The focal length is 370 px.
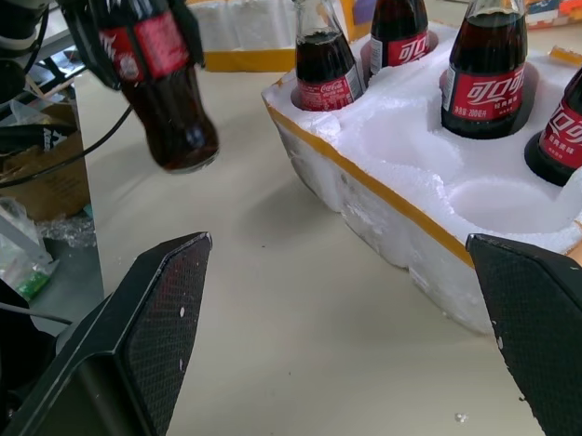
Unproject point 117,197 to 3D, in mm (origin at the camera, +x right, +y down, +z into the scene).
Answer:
(-205, -24, 431)

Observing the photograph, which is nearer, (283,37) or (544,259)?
(544,259)

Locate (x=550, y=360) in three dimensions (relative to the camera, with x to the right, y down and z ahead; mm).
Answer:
(48, 26, 68)

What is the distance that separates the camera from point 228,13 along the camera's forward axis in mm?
499

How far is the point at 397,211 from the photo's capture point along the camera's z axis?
225mm

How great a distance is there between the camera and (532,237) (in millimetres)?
173

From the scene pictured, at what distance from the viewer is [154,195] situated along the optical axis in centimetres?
41.7

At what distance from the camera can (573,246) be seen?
6.64 inches

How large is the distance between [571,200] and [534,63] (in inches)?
4.58

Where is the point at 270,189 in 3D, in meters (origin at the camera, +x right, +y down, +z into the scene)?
(-0.021, -0.030, 0.375)

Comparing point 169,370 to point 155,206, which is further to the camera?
point 155,206

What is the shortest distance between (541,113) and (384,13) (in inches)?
5.53

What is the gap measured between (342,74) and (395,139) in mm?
64

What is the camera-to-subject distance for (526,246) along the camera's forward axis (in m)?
0.083

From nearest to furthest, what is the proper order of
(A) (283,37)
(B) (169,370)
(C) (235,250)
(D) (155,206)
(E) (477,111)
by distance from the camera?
(B) (169,370) < (E) (477,111) < (C) (235,250) < (D) (155,206) < (A) (283,37)

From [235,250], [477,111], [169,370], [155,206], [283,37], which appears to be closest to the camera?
[169,370]

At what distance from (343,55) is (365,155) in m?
0.088

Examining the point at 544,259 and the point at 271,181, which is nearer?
the point at 544,259

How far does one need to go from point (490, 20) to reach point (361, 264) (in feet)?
0.609

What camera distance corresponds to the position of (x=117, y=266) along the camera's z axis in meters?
0.356

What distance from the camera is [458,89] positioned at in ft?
0.832

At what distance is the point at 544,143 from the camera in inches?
8.99

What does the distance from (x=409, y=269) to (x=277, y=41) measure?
37.8 centimetres
